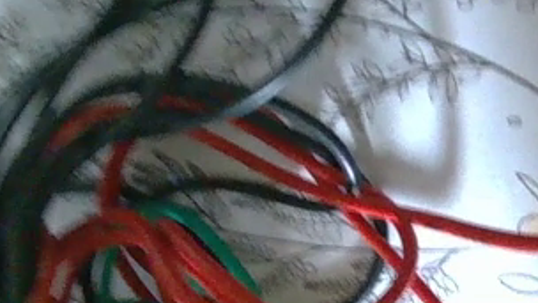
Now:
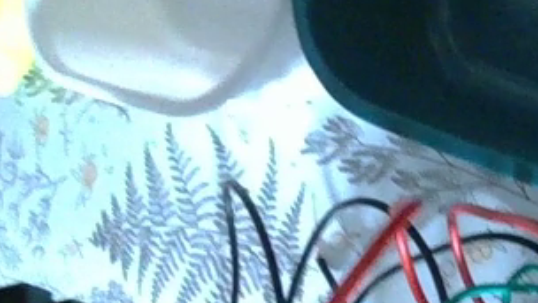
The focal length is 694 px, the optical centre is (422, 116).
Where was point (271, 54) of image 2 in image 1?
out of view
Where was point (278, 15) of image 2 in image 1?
out of view
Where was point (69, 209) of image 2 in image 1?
out of view
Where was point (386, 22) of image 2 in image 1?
out of view
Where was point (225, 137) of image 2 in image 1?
out of view
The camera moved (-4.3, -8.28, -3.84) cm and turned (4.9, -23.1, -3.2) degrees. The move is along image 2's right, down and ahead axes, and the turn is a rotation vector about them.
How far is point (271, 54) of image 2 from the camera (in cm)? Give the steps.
Match in image 1: out of view, so can't triangulate
Estimated depth ≈ 22.9 cm
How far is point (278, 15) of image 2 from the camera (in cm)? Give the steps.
Match in image 1: out of view, so can't triangulate
Estimated depth ≈ 22.4 cm
